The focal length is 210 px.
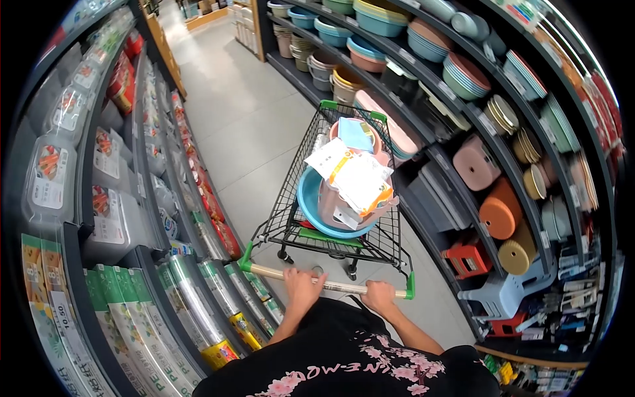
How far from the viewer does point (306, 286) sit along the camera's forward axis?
1.574ft

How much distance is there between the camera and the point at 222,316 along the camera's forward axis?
52.7 centimetres

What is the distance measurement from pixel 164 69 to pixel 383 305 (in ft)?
8.903

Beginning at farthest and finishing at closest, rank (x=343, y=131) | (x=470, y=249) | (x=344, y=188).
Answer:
1. (x=470, y=249)
2. (x=343, y=131)
3. (x=344, y=188)

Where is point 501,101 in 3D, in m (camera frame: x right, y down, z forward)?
(0.794, -0.443, 0.549)

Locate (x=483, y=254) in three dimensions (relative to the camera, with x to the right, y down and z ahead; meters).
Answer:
(1.083, 0.349, 1.014)

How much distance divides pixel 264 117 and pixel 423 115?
1.537 m

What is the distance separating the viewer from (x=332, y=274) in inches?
57.69

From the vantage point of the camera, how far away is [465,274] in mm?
1206

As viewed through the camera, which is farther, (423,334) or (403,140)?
(403,140)

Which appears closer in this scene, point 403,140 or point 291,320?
point 291,320

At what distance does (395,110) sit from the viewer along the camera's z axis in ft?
3.601

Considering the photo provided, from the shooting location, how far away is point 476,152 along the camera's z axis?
0.847 meters

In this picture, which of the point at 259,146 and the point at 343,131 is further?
the point at 259,146

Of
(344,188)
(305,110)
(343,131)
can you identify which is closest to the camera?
(344,188)

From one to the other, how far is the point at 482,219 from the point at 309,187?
983 mm

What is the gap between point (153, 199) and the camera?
0.491 meters

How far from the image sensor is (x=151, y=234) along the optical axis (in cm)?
41.2

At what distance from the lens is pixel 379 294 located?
1.673 ft

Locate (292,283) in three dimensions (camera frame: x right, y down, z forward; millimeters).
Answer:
(-74, 207, 488)

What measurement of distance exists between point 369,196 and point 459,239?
1031mm

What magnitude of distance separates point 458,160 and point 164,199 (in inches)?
57.44

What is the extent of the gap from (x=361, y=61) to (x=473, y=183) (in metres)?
0.987
